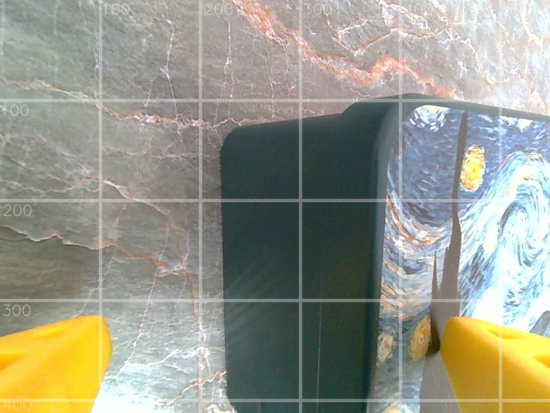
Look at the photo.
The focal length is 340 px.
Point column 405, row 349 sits eighty-three millimetres from the camera.
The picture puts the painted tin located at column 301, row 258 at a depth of ninety-two millimetres.
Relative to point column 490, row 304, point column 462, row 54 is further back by one hundred twelve millimetres.
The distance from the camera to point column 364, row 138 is seventy-two millimetres.
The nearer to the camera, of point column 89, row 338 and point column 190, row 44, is point column 89, row 338.
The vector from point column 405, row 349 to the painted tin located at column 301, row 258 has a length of thirty-four millimetres.
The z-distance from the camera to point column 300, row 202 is ninety-one millimetres.
